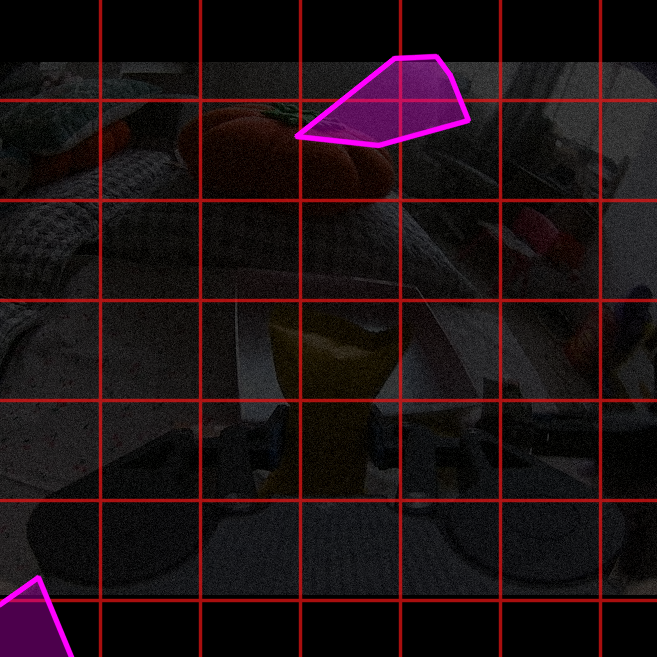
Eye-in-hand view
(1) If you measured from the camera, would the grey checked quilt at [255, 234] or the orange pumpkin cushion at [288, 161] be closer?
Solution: The orange pumpkin cushion is closer to the camera.
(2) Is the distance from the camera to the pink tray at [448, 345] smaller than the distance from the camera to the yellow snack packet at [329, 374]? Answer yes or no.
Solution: no
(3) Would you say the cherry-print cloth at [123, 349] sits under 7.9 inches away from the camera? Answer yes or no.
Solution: no
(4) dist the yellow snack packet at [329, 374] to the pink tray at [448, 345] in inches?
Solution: roughly 11.0 inches
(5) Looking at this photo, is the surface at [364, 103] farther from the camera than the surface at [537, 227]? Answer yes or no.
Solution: yes
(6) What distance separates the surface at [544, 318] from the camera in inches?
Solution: It's 56.5 inches away.
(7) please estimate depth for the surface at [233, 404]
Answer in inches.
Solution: Roughly 10.8 inches from the viewpoint.
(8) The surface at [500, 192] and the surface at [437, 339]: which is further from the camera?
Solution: The surface at [500, 192], it's more distant.
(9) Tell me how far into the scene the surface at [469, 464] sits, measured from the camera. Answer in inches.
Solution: Around 2.9 inches.
